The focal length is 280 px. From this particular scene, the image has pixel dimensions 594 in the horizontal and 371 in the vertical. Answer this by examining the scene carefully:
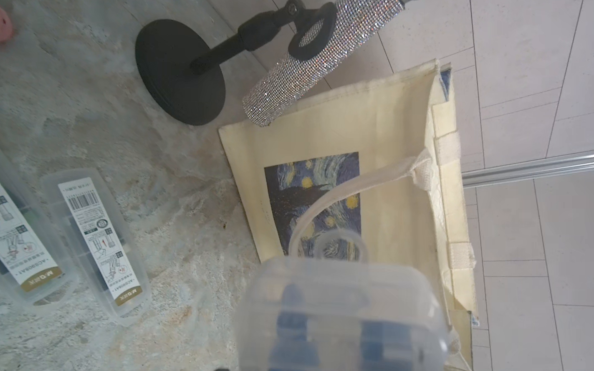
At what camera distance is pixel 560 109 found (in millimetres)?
519

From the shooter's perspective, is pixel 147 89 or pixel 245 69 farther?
pixel 245 69

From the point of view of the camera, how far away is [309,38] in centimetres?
26.6

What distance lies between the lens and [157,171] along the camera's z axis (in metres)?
0.328

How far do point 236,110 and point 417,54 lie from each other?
0.315 meters

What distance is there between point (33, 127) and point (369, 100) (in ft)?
0.959

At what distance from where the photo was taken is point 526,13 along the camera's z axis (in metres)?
0.397

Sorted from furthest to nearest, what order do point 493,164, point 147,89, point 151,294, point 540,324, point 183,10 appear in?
point 493,164, point 540,324, point 183,10, point 147,89, point 151,294

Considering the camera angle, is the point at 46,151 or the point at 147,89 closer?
the point at 46,151

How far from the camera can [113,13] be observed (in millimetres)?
322

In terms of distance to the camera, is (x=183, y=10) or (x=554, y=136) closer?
(x=183, y=10)

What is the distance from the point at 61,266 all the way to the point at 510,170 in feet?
2.863

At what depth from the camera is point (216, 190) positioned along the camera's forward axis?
388mm

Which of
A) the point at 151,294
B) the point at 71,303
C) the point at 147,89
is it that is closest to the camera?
the point at 71,303

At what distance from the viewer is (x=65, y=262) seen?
24.0cm

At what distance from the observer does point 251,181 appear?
1.333 ft

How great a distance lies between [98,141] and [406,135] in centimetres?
29.2

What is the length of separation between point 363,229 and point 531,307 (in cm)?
59.3

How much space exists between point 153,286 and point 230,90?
0.887 feet

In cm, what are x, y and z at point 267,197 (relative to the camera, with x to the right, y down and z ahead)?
(-3.9, 1.8, 39.0)

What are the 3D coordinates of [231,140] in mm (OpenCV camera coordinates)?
(-89, -56, 405)

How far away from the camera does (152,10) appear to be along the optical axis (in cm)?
35.8

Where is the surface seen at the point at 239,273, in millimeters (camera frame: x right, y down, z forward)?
(-80, 118, 395)
